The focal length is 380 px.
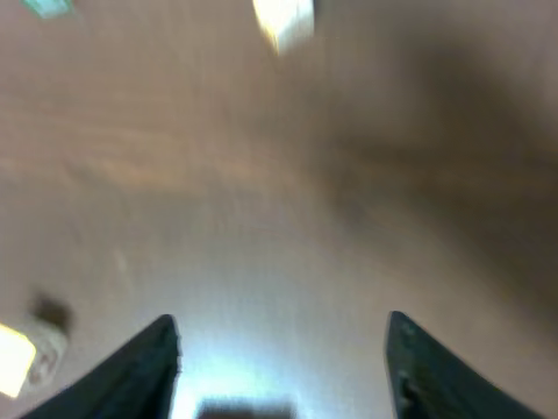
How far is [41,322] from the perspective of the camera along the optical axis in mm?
249

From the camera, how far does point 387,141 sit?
25.0 centimetres

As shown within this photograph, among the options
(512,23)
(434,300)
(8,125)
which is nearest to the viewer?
(434,300)

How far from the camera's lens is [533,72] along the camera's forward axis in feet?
0.819

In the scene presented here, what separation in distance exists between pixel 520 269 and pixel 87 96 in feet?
1.037

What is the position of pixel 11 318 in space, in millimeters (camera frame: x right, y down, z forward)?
(-181, 74, 251)

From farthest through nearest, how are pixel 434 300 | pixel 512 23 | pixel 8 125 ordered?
pixel 8 125 → pixel 512 23 → pixel 434 300

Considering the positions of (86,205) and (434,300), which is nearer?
(434,300)

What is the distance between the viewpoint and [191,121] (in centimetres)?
26.5

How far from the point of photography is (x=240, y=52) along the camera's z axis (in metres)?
0.271

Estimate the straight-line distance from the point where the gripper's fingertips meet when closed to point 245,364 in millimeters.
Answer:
153

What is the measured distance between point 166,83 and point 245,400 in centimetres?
22.1

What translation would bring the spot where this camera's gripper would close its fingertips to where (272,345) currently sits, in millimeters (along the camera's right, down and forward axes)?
(-3, 50, 139)

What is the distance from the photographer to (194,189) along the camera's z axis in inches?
10.09

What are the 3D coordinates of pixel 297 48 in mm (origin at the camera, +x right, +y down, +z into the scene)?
(13, -115, 268)

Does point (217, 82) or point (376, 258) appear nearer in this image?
point (376, 258)

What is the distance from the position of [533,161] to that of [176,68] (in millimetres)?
250

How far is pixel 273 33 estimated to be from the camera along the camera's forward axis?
249 millimetres

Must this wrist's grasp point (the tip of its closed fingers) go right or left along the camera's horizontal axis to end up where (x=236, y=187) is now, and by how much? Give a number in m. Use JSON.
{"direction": "left", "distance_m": 0.027}

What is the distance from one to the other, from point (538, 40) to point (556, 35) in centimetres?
1.2

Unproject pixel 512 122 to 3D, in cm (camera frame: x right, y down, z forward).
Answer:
(15.2, -5.6, 24.5)

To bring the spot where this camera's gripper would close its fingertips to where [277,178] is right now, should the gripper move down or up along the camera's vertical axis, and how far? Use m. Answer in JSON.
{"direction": "up", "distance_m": 0.055}

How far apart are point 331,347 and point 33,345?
0.178m

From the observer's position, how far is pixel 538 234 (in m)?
0.231

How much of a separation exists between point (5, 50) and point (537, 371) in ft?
1.413

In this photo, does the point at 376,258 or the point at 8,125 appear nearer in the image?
the point at 376,258

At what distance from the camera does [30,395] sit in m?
0.241
